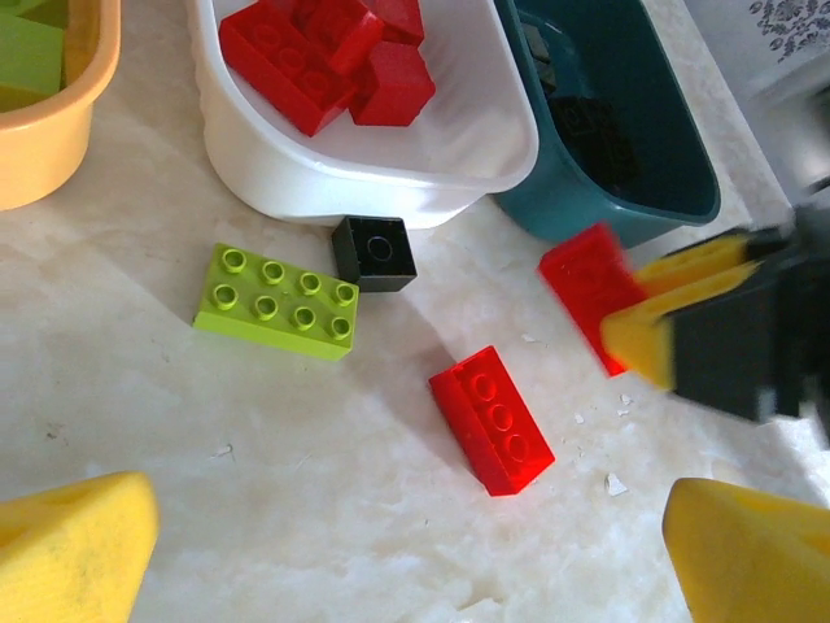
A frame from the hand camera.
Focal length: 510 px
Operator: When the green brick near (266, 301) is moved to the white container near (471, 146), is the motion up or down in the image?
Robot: Up.
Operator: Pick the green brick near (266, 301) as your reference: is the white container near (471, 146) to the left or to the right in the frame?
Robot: Right.
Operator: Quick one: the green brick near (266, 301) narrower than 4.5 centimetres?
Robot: Yes.
